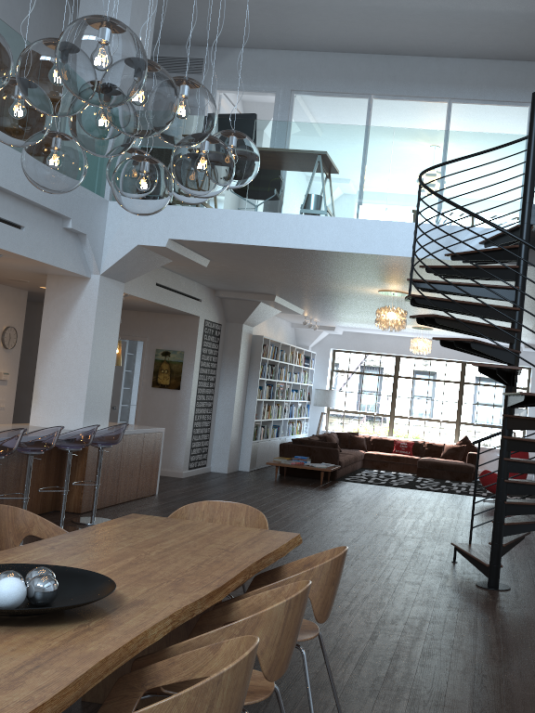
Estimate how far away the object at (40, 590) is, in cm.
263.0
